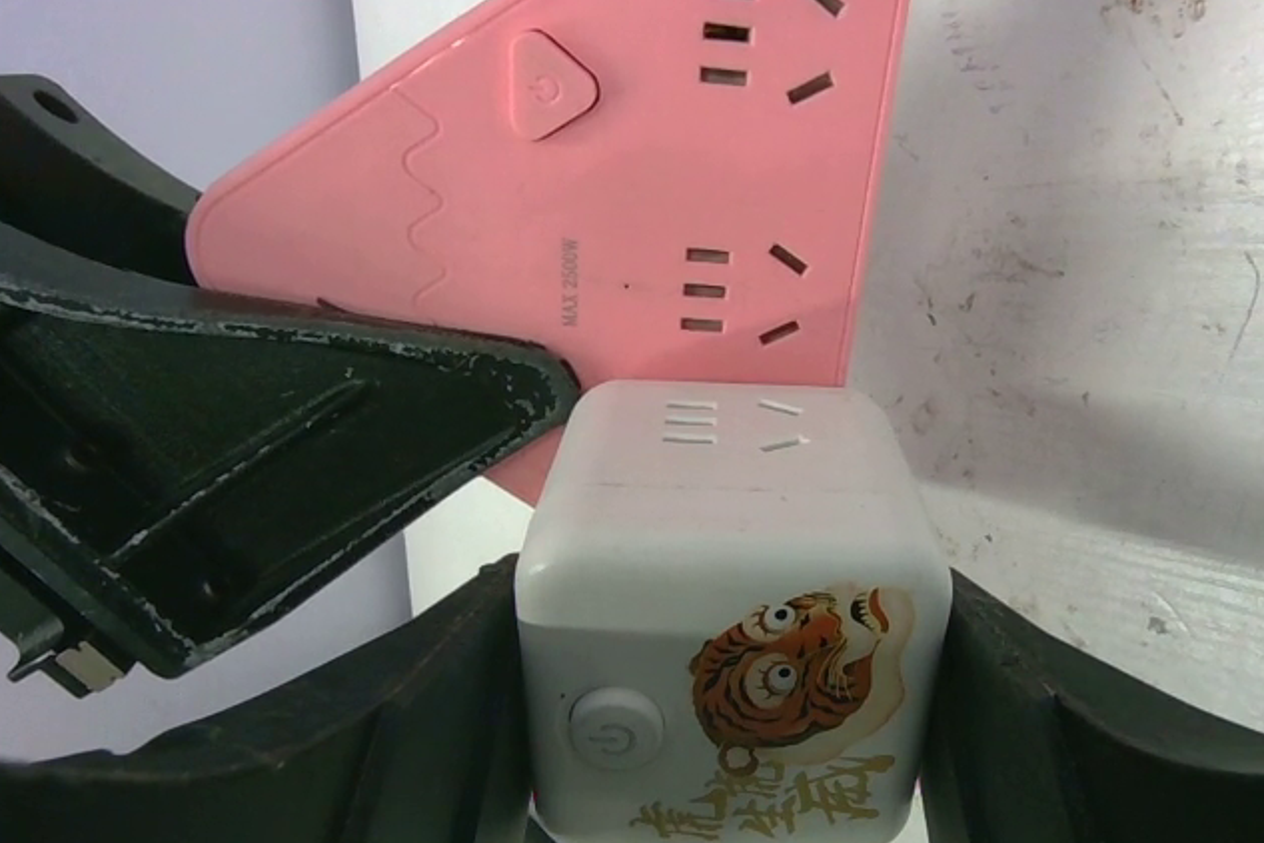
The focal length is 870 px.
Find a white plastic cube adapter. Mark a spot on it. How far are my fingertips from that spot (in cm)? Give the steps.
Where the fingertips would meet: at (728, 574), depth ≈ 14.9 cm
White plastic cube adapter: at (737, 578), depth ≈ 10.7 cm
Forward = object depth - fingertip depth = 10.7 - 14.9 = -4.2 cm
Right of the fingertips ≈ 0.2 cm
Down from the fingertips ≈ -0.5 cm
Straight-line distance = sqrt(forward^2 + right^2 + down^2) = sqrt((-4.2)^2 + 0.2^2 + (-0.5)^2) = 4.2 cm
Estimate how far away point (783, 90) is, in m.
0.137
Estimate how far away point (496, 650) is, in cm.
11.1
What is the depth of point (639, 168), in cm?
14.1
